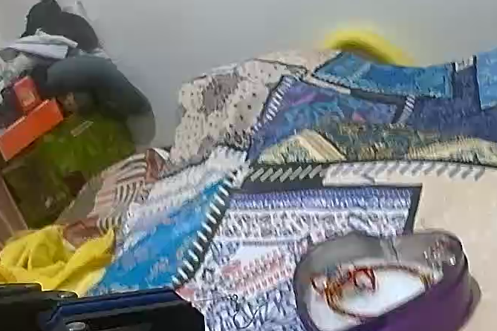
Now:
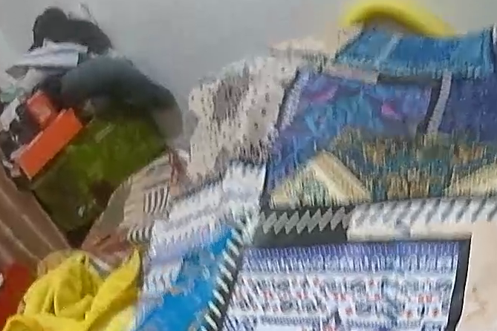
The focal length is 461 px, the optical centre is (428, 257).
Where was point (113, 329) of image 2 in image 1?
[86, 281]
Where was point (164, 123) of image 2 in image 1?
[137, 130]
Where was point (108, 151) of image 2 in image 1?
[82, 147]
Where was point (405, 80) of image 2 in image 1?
[374, 96]
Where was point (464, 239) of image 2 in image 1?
[417, 187]
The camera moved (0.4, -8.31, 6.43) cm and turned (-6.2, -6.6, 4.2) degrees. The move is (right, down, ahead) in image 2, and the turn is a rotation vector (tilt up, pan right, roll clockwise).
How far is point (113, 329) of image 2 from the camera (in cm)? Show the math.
Same point in image 1: (86, 281)
Lens distortion: too large to triangulate
Depth: about 50.2 cm
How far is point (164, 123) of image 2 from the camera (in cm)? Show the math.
Same point in image 1: (137, 130)
Lens distortion: too large to triangulate
Depth: about 162.3 cm
